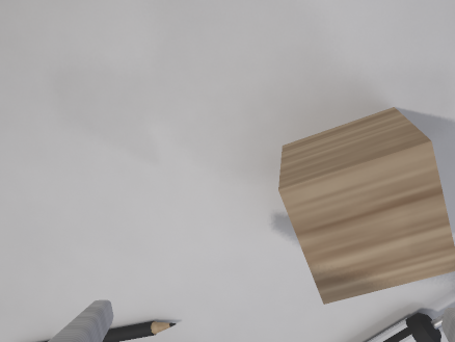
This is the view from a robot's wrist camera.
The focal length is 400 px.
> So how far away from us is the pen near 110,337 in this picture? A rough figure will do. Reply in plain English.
The camera is 22 centimetres from the pen near 110,337.
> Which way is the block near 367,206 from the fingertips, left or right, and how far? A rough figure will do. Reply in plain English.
Estimate: 3 centimetres to the right.
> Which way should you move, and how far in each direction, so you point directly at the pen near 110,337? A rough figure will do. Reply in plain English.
Shift it 9 centimetres to the left and 9 centimetres down.
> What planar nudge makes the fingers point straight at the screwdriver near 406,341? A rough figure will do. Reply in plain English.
Correction is 7 centimetres to the right and 7 centimetres down.
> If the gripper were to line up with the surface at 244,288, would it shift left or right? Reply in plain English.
Left, that's it.
